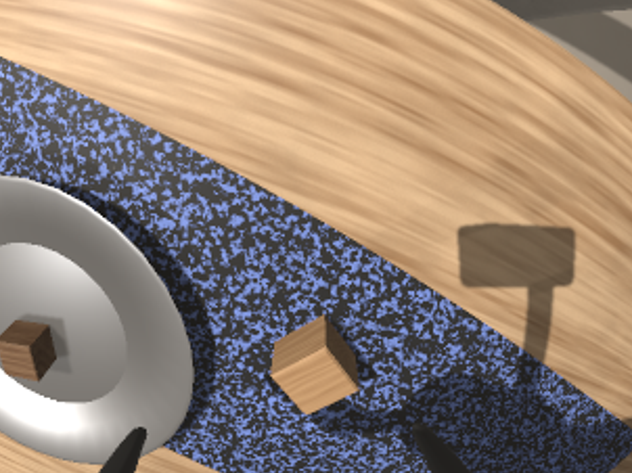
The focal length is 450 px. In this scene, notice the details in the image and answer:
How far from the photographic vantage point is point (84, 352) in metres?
0.25

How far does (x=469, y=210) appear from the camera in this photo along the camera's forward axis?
0.23 metres

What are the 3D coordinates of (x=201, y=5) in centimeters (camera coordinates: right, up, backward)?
(-5.0, 11.1, -19.0)

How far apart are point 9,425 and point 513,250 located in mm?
372

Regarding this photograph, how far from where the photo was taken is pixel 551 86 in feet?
0.67

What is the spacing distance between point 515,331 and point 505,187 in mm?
92

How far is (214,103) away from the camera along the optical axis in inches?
8.17

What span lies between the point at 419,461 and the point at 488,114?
240mm

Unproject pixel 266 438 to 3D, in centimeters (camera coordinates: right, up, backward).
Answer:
(-3.1, -13.9, -28.5)

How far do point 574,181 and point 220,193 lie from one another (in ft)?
0.63

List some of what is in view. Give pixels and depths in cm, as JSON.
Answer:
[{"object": "plate", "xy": [65, 285], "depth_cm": 23.7}, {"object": "cube", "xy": [314, 367], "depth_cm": 22.1}, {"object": "block", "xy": [26, 350], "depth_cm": 22.1}]

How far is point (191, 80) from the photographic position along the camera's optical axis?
20.3 centimetres

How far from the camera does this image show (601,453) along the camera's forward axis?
0.995 ft

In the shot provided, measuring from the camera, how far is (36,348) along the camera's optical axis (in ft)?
0.75

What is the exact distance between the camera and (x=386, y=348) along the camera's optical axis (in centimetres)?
25.8
